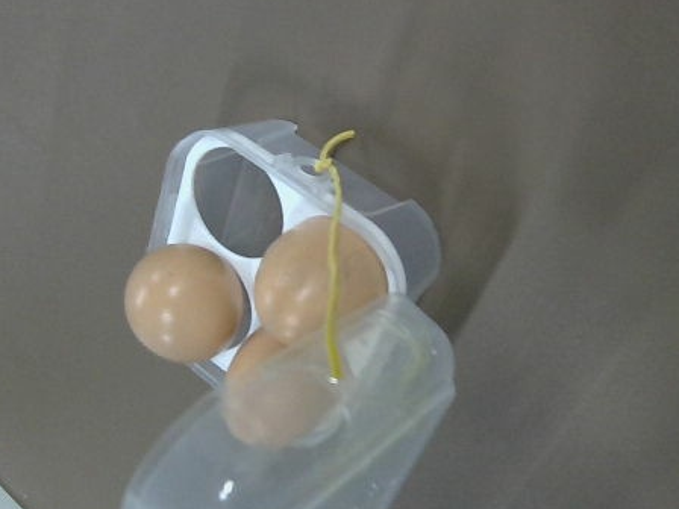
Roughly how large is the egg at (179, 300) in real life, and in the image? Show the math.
True size ≈ 4.3 cm
Edge pixels: (133, 271), (234, 334)
Size in the image = √((234 − 133)² + (334 − 271)²) = 119 px
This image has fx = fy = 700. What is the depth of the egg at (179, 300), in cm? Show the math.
Distance = focal length × true size / size in the image = 700 × 4.3 / 119 = 25.3 cm
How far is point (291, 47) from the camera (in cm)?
25.7
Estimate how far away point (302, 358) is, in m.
0.168
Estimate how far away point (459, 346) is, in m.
0.260
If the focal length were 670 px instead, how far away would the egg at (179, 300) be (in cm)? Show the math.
Distance = focal length × true size / size in the image = 670 × 4.3 / 119 = 24.2 cm
